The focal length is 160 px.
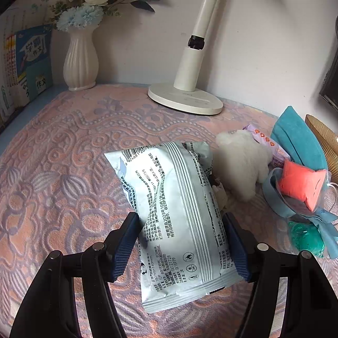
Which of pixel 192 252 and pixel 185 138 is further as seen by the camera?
pixel 185 138

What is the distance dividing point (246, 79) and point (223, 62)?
85 mm

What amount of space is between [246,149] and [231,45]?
12.61 inches

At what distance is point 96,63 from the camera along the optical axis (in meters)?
0.30

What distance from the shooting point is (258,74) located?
336 mm

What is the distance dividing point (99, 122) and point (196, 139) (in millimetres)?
141

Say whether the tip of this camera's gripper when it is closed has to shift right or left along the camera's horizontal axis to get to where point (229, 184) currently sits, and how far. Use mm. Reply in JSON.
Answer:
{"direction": "right", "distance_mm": 55}

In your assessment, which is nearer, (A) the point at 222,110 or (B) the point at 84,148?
(B) the point at 84,148

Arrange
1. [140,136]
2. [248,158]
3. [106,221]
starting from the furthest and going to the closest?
[140,136]
[248,158]
[106,221]

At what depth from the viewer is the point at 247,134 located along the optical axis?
0.620 ft

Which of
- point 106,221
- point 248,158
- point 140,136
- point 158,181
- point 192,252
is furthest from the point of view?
point 140,136

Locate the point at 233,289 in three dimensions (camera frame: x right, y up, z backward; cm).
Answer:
(5.2, -10.0, -9.6)

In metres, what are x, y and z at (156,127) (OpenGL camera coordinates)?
(-0.018, 0.059, -0.222)

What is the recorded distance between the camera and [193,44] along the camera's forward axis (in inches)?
9.94

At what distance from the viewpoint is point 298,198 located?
0.14 meters

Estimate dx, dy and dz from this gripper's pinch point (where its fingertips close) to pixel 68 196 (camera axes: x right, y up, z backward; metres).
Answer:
(-0.105, 0.013, 0.000)

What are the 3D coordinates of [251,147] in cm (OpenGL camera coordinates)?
(9.6, 2.6, -17.0)

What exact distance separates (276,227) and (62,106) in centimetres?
38.1

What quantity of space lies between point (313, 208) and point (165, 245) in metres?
0.17

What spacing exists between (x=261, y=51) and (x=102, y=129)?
428 millimetres

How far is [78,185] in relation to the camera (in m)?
0.14

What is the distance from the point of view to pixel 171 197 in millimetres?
92

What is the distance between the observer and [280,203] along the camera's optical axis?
142mm

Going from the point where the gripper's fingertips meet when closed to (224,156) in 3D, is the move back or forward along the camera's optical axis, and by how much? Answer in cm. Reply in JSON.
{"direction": "forward", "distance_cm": 3.6}

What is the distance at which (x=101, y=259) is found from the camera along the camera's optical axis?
6.3cm

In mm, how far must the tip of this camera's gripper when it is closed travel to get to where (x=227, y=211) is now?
54

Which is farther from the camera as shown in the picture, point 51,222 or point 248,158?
point 248,158
